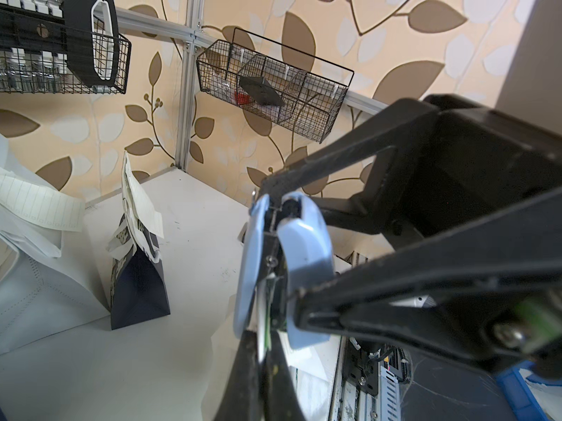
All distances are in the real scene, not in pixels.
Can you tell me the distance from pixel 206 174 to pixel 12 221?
0.68 metres

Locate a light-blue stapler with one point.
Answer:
[304, 262]

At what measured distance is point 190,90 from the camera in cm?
77.3

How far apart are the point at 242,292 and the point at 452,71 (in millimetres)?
699

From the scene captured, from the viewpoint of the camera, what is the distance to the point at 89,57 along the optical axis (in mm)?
340

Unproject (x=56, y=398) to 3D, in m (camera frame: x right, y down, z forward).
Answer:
(-0.317, 0.248, 0.304)

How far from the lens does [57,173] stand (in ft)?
1.66

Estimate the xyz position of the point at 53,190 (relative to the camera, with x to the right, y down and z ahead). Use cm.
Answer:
(-37.7, -3.1, 35.5)

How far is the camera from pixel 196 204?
0.73 meters

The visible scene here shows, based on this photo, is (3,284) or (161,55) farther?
(161,55)

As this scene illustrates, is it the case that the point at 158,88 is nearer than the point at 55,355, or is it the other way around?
the point at 55,355

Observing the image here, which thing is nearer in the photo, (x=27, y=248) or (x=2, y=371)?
(x=27, y=248)

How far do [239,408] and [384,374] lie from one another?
1.861ft

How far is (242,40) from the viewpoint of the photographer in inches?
26.41

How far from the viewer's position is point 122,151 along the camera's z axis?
2.120 feet

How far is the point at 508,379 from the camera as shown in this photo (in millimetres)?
574

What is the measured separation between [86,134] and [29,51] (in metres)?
0.30

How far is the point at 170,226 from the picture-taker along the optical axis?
62.4cm
